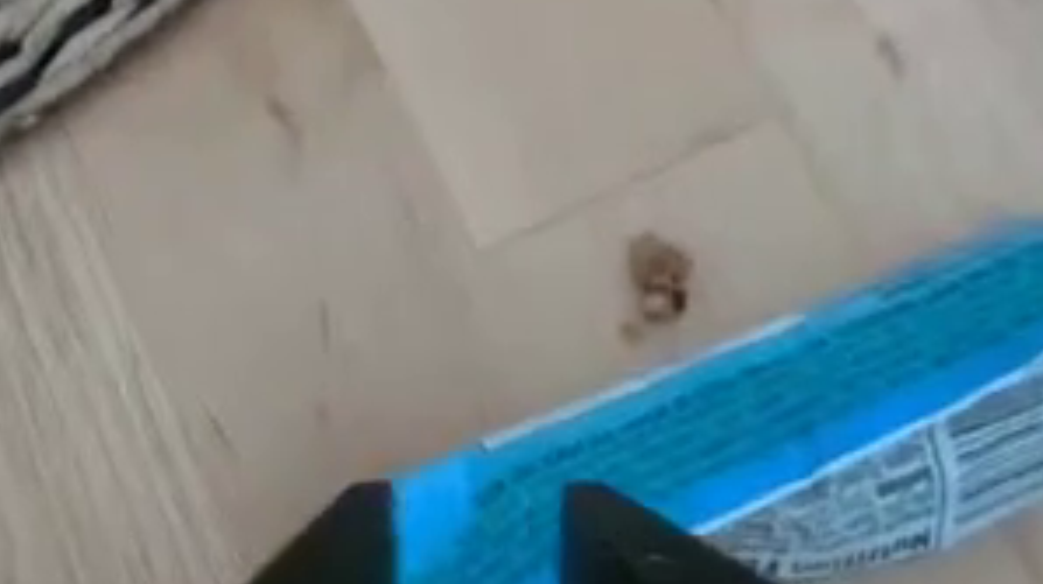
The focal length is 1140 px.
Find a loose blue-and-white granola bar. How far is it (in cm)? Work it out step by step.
Location: (890, 452)
Opposite edges: (811, 314), (905, 559)
Apparent size = √((905 − 811)² + (559 − 314)²) = 262 px
Actual size ≈ 2.9 cm
Depth = focal length × actual size ÷ apparent size = 1140 × 2.9 ÷ 262 = 12.6 cm
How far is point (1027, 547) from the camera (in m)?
0.144
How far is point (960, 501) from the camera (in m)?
0.126
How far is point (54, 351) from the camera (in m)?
0.149
